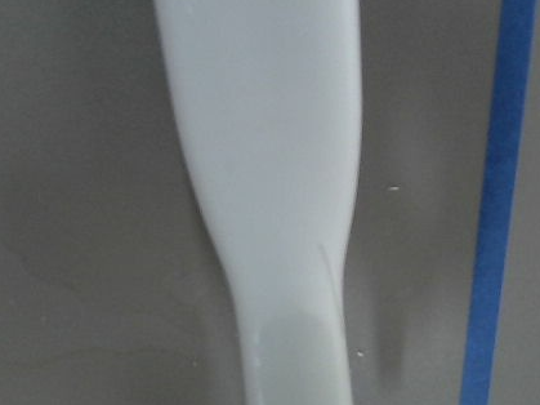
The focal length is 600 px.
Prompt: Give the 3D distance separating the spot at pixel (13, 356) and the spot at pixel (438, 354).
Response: Around 13.7 cm.

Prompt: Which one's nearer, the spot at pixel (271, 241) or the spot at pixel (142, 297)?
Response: The spot at pixel (271, 241).

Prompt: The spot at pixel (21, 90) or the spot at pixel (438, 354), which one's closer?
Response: The spot at pixel (21, 90).

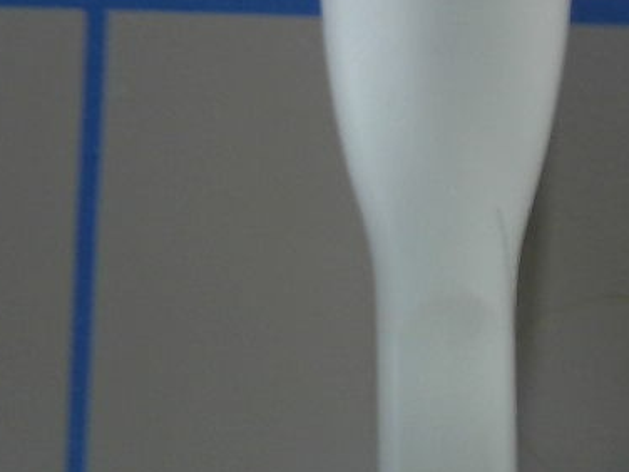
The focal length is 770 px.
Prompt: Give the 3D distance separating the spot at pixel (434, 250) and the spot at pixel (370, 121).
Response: Around 2.9 cm.

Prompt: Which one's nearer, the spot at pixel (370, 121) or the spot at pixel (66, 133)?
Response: The spot at pixel (370, 121).

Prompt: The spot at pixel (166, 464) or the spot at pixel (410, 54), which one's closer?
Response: The spot at pixel (410, 54).

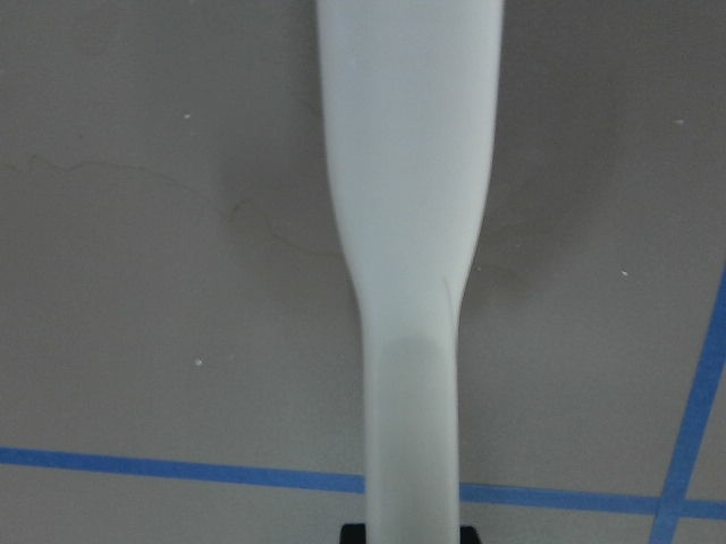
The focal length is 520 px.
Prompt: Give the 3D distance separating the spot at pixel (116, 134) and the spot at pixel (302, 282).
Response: Around 8.9 cm.

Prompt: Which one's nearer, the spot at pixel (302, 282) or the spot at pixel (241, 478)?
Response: The spot at pixel (302, 282).

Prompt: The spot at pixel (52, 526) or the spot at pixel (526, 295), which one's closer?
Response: The spot at pixel (526, 295).

